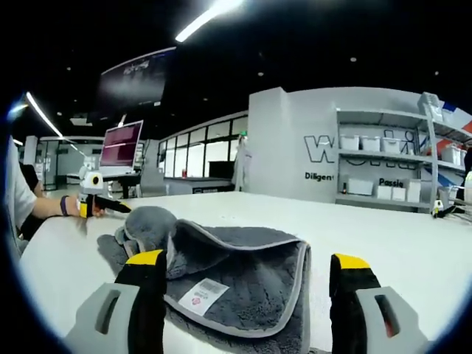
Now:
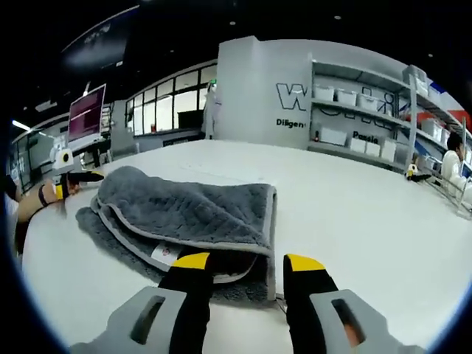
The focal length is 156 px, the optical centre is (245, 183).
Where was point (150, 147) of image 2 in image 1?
[179, 192]
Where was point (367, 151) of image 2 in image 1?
[393, 197]
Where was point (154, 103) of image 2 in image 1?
[186, 149]
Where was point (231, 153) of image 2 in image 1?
[263, 207]
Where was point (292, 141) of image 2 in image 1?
[320, 195]
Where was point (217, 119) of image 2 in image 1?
[247, 171]
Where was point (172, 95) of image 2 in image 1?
[204, 143]
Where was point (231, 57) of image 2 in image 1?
[261, 109]
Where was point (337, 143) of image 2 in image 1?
[364, 193]
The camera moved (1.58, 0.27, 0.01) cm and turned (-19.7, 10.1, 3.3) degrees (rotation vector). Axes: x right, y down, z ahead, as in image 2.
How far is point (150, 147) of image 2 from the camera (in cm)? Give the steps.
Same point in image 1: (179, 192)
Lens distortion: too large to triangulate
Estimated depth: about 212.0 cm
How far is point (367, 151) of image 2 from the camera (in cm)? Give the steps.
Same point in image 1: (393, 197)
Lens distortion: too large to triangulate
Estimated depth: about 165.8 cm
